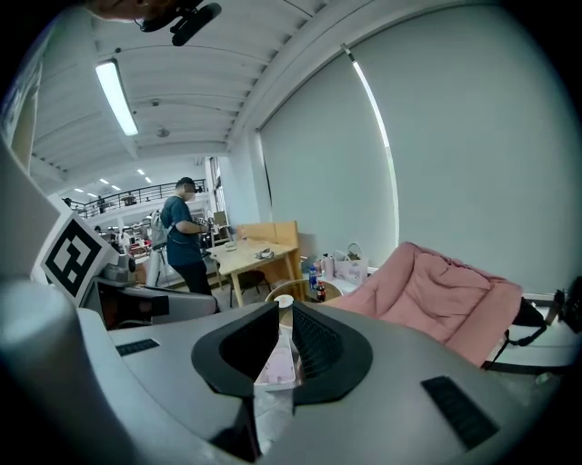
the spot at pixel 338,123 camera range	99.8 cm
depth of the spot at pixel 384,315	56.6 cm
closest to lens, the spot at pixel 373,249 or the spot at pixel 404,297	The spot at pixel 404,297
